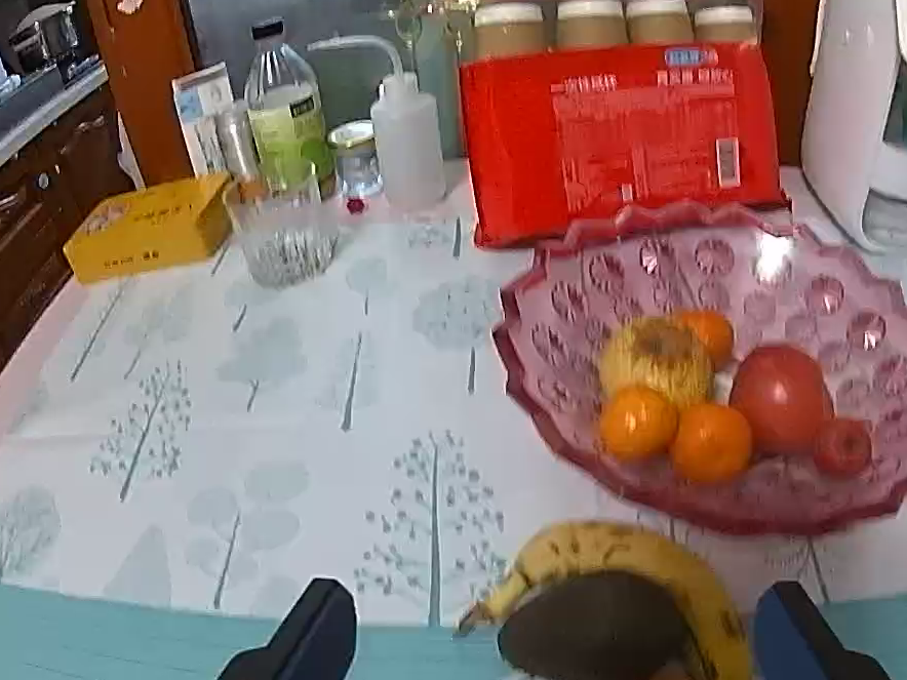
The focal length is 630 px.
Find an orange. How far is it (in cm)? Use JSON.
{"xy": [713, 437], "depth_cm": 32.0}
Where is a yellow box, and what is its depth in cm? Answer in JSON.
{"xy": [171, 224], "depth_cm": 50.3}
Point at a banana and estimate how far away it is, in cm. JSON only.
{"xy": [564, 548], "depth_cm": 30.8}
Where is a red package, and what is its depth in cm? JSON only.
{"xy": [570, 135], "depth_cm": 45.7}
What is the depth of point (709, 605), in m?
0.282
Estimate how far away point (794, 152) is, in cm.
62.4
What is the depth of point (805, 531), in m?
0.261
